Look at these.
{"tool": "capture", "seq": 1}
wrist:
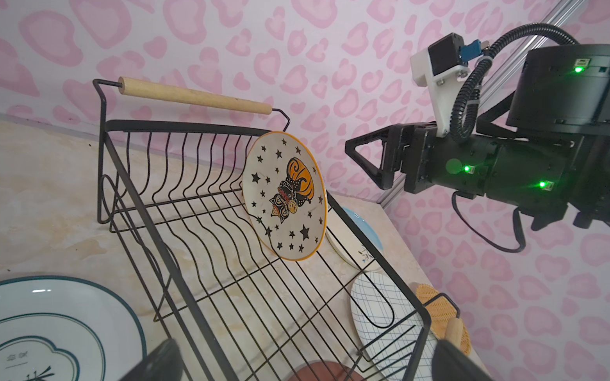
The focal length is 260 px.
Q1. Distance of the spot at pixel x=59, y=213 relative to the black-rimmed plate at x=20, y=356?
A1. roughly 7.0 inches

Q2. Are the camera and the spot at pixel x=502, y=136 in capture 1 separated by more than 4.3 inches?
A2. yes

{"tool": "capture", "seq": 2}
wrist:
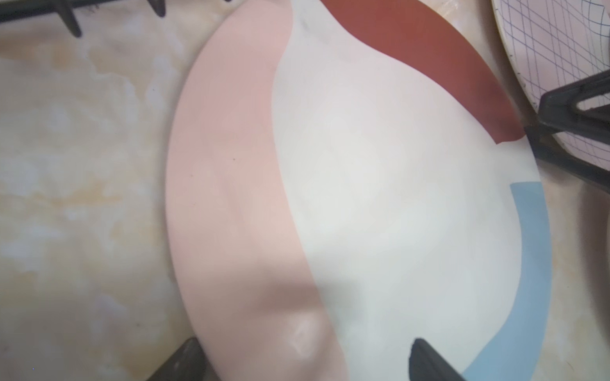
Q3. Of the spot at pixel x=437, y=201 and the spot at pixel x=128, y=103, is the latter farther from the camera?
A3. no

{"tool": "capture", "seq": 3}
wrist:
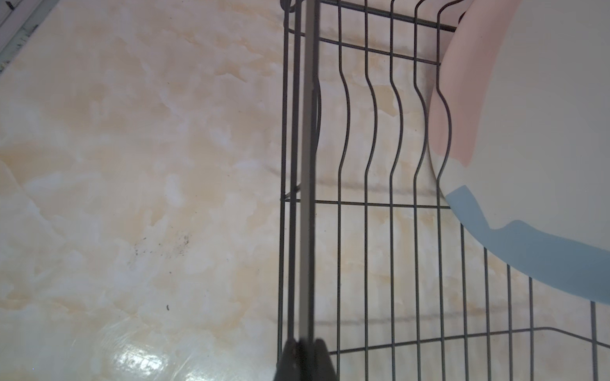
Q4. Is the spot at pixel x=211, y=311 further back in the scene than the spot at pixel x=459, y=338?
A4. no

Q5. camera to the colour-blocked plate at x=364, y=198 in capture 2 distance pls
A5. roughly 5.3 inches

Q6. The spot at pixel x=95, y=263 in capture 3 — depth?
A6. roughly 7.7 inches

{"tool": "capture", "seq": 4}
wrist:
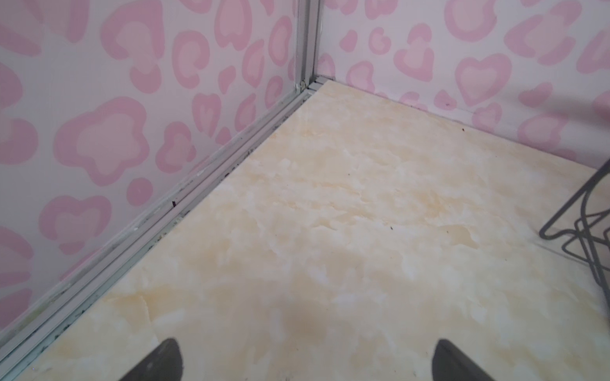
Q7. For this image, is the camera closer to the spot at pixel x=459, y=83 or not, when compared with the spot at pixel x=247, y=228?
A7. no

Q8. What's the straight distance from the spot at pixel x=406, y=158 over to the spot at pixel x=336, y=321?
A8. roughly 9.3 inches

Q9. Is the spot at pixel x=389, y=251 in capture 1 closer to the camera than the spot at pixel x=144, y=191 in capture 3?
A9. no

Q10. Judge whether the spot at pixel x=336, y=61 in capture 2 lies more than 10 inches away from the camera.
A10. no

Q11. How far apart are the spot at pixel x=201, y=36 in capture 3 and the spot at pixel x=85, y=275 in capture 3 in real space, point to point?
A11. roughly 8.0 inches

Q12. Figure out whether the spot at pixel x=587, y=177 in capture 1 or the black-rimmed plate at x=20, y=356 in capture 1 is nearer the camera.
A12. the spot at pixel x=587, y=177 in capture 1

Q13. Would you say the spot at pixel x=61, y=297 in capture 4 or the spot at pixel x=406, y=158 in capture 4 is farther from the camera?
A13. the spot at pixel x=406, y=158 in capture 4

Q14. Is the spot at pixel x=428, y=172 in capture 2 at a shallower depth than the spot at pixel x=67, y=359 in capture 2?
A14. no

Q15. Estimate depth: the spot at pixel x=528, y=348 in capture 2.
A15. roughly 6.4 inches

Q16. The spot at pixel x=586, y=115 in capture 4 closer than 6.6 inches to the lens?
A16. no

